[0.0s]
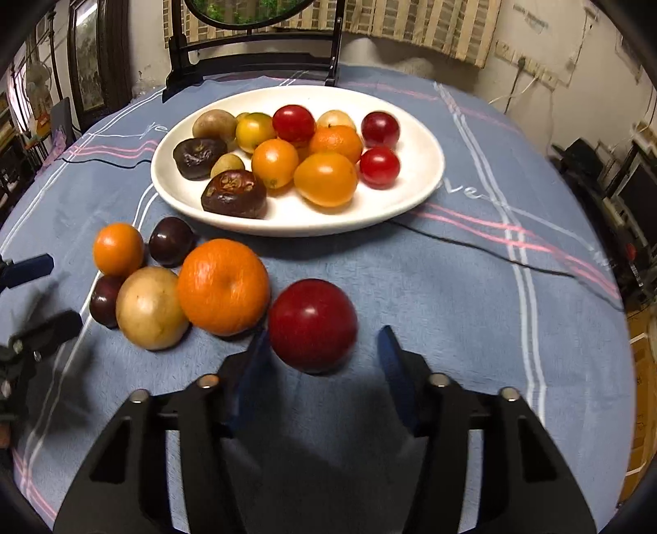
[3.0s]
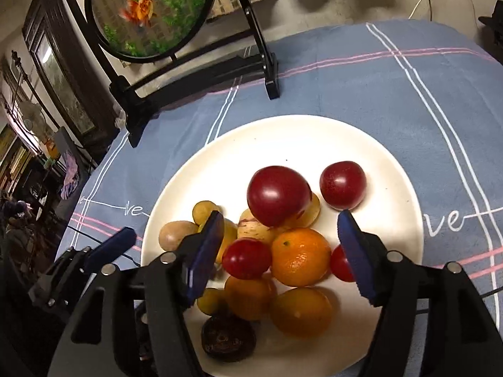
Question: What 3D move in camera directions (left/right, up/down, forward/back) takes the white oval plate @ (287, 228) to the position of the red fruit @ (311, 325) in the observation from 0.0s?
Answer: 1 centimeter right / 4 centimeters down / 3 centimeters back

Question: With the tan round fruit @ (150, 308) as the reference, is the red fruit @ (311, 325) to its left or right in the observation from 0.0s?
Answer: Right

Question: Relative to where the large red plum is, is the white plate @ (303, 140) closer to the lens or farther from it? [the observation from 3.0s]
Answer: Farther

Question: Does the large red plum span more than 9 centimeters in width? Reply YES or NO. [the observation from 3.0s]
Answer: NO

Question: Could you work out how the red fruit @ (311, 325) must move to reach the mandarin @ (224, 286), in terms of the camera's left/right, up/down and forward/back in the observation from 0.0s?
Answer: 4 centimeters left / 1 centimeter up / 1 centimeter forward

